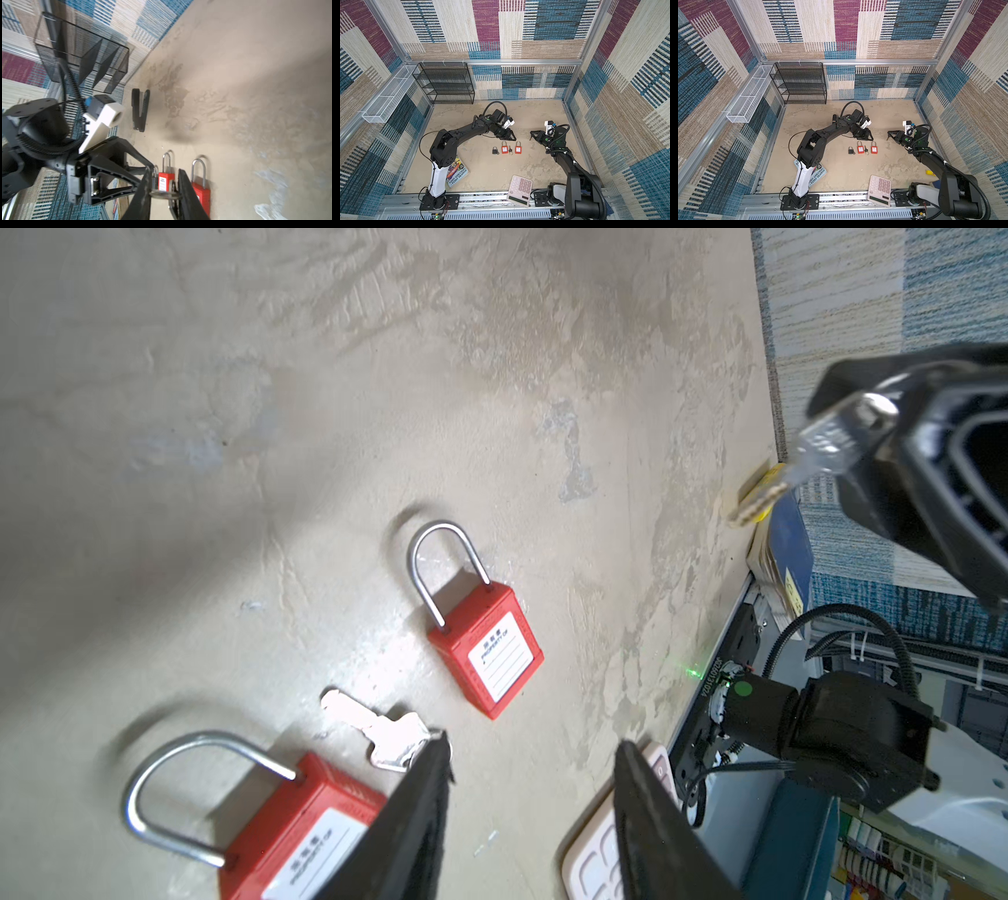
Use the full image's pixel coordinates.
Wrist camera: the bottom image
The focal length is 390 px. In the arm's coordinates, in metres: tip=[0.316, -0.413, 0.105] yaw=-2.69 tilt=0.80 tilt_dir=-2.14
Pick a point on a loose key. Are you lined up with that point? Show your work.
Loose key: at (385, 733)
Spot straight below the gripper: (385, 659)
Gap right in the image: about -0.001 m
Gap up in the image: about -0.030 m
Image right, in the arm's axes = (cos(yaw), sin(yaw)) = (cos(-2.69), sin(-2.69)) = (-0.900, -0.436)
Image up, in the arm's axes = (-sin(yaw), cos(yaw)) = (0.436, -0.900)
Move = gap right * image right + gap up * image up = -0.001 * (-0.900, -0.436) + (-0.030) * (0.436, -0.900) = (-0.012, 0.027) m
New position = tip + move = (0.316, -0.413) + (-0.012, 0.027) = (0.304, -0.386) m
Distance to move = sqrt((-0.012)^2 + 0.027^2) = 0.030 m
Lined up (within 0.02 m)? 0.030 >= 0.02, so no
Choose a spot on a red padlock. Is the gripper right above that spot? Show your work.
Red padlock: at (287, 825)
Spot straight below the gripper: (385, 659)
Gap right in the image: about -0.039 m
Gap up in the image: about -0.037 m
Image right, in the arm's axes = (cos(yaw), sin(yaw)) = (cos(-2.69), sin(-2.69)) = (-0.900, -0.436)
Image up, in the arm's axes = (-sin(yaw), cos(yaw)) = (0.436, -0.900)
Move = gap right * image right + gap up * image up = -0.039 * (-0.900, -0.436) + (-0.037) * (0.436, -0.900) = (0.019, 0.050) m
New position = tip + move = (0.316, -0.413) + (0.019, 0.050) = (0.335, -0.363) m
Distance to move = sqrt(0.019^2 + 0.050^2) = 0.053 m
Lined up (within 0.02 m)? 0.053 >= 0.02, so no
